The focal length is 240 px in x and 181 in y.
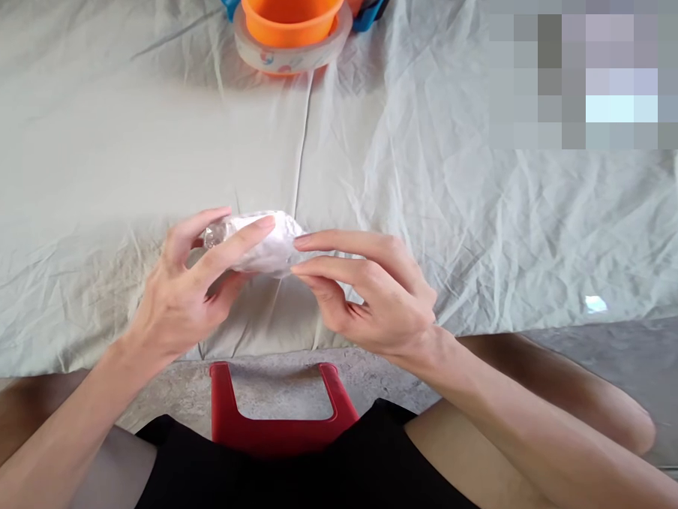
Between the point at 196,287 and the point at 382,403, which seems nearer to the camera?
the point at 196,287

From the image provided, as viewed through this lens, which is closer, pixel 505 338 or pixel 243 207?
pixel 243 207

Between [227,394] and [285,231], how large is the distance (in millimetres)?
598

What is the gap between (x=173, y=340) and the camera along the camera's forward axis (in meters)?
0.142

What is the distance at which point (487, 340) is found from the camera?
1.516 ft

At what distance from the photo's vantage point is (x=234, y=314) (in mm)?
209

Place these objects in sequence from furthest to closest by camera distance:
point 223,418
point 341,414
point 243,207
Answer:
point 341,414
point 223,418
point 243,207

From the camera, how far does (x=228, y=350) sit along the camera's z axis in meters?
0.207

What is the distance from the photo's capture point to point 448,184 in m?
0.298

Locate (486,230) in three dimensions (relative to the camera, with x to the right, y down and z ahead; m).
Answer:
(0.132, -0.030, 0.310)

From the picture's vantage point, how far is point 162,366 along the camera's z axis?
0.145m

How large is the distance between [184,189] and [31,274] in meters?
0.189

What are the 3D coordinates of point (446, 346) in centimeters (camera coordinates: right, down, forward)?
(7.5, 9.2, 22.5)

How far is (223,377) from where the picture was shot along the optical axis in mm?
559

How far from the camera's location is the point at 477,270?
30.4cm

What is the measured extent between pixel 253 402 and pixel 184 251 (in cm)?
81.6

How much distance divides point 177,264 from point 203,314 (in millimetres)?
56

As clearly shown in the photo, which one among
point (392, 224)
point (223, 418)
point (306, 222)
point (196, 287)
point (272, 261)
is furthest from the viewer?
point (223, 418)

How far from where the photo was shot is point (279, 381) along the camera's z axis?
0.700 meters

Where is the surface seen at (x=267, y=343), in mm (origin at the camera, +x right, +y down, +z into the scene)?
(-64, 114, 220)

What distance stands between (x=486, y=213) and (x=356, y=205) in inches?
5.05

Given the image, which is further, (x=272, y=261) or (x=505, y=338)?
(x=505, y=338)

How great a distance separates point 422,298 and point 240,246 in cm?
10.6
